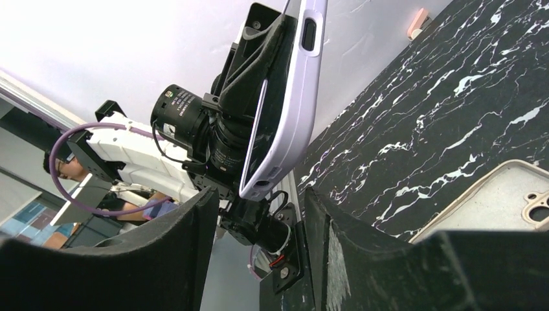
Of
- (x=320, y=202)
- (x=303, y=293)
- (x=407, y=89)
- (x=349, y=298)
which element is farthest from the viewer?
(x=407, y=89)

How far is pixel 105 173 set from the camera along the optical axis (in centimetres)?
45.6

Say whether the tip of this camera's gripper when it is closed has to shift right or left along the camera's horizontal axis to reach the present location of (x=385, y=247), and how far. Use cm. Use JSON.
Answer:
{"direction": "right", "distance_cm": 3.4}

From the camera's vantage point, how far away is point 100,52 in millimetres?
652

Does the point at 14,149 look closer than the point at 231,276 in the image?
No

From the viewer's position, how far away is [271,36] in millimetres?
165

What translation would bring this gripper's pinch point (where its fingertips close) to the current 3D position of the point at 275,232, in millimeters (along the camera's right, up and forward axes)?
(9, -120, 369)

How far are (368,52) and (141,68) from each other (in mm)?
549

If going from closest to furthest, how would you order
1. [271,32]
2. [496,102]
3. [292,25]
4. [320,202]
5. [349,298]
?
[349,298] < [320,202] < [292,25] < [271,32] < [496,102]

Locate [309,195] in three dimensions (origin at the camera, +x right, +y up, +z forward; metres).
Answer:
(0.016, -0.017, 0.128)

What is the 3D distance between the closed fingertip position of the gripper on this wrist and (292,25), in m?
0.091

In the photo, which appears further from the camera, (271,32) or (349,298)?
(271,32)

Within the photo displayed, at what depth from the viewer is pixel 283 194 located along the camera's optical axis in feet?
2.251

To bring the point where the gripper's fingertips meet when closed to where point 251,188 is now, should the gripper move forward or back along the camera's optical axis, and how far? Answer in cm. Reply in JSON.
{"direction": "back", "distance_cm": 2.5}

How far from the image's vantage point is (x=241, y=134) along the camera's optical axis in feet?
0.872

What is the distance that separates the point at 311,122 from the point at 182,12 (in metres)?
0.644

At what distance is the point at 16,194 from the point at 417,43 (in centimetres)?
337.9

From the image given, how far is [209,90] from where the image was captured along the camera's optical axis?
702mm

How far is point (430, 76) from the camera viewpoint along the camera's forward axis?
49.8cm

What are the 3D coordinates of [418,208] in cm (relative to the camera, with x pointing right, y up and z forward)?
(18.2, -6.4, 35.4)

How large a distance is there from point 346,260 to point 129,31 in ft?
2.419

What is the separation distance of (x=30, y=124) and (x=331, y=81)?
828 millimetres

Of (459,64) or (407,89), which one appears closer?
(459,64)

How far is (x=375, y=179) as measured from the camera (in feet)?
1.491

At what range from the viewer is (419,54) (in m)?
0.569

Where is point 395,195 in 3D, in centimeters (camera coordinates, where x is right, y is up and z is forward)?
(17.2, -5.3, 39.9)
